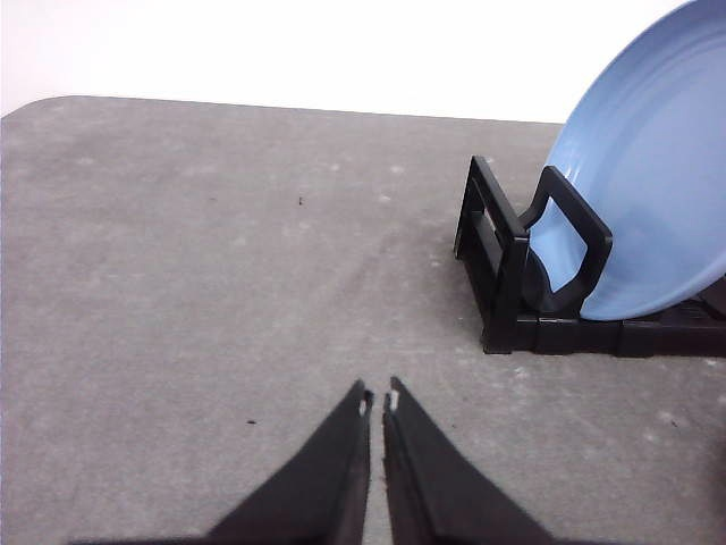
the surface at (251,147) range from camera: 57.2 cm
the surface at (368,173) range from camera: 53.4 cm
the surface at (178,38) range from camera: 65.9 cm
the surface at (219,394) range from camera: 26.8 cm
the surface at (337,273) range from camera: 37.3 cm
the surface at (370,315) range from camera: 33.4 cm
